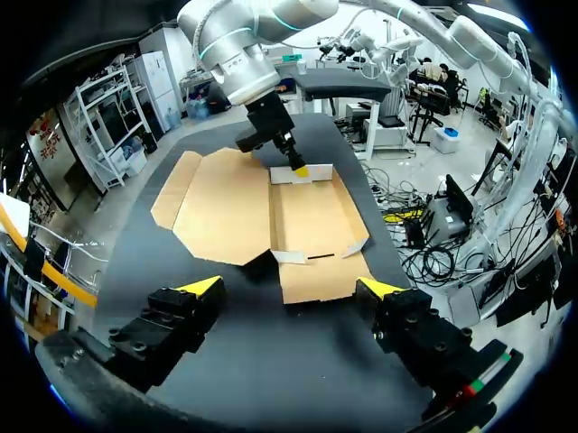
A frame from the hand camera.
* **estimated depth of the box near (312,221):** 0.350 metres
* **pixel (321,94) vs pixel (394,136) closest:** Pixel (321,94)
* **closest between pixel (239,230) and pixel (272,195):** Pixel (239,230)
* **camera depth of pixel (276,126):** 0.298 metres
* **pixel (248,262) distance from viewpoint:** 0.255 metres
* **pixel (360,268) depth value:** 0.278 metres
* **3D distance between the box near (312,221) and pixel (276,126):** 0.180 metres
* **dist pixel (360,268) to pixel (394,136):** 1.863 metres
